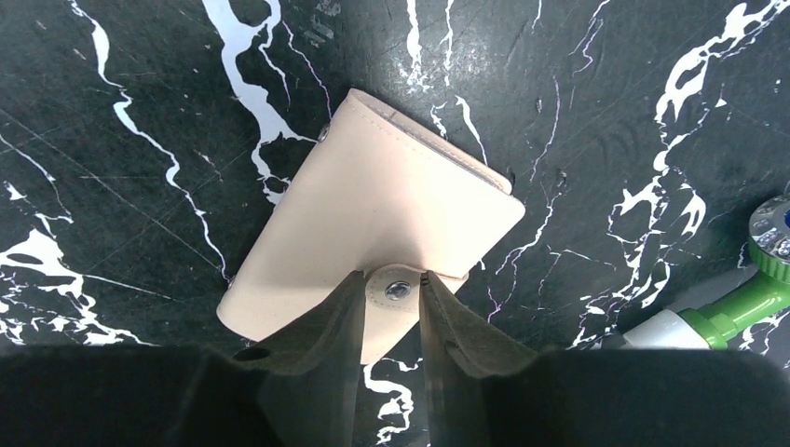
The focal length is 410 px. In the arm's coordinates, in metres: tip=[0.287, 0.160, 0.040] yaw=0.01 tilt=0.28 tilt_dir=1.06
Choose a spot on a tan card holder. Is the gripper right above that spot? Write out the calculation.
Tan card holder: pixel (396, 209)
Where the gripper would land: (389, 275)
Gap right in the image ≈ 0.003 m
Gap up in the image ≈ 0.027 m
Image right, in the arm's axes = (cos(yaw), sin(yaw)) = (cos(0.01), sin(0.01)) = (1.000, 0.010)
Image up, in the arm's axes = (-sin(yaw), cos(yaw)) = (-0.010, 1.000)
Move = gap right * image right + gap up * image up = 0.003 * (1.000, 0.010) + 0.027 * (-0.010, 1.000) = (0.003, 0.027) m
Target = tip + move = (0.287, 0.160) + (0.003, 0.027) = (0.290, 0.187) m
Distance to move = sqrt(0.003^2 + 0.027^2) = 0.027 m
Lined up (within 0.02 m)? 0.027 >= 0.02, so no
